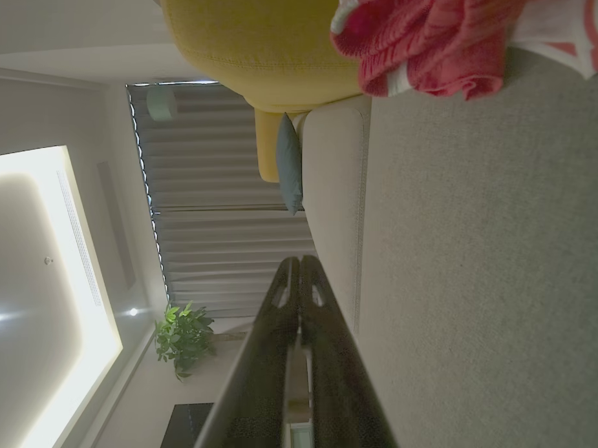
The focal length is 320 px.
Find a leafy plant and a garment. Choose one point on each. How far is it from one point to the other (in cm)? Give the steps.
Leafy plant: pixel (183, 332), depth ≈ 361.1 cm
Garment: pixel (421, 30), depth ≈ 11.7 cm
Gap across the image ≈ 175.8 cm
Depth gap = 361.1 − 11.7 = 349.4 cm
Straight-line distance = √(gap across the image² + depth gap²) = √(175.8² + 349.4²) = 391.1 cm
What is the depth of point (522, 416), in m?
0.154
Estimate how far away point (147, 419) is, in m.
2.955
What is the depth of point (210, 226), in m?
4.041
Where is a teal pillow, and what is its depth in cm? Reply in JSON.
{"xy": [289, 153], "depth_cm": 175.2}
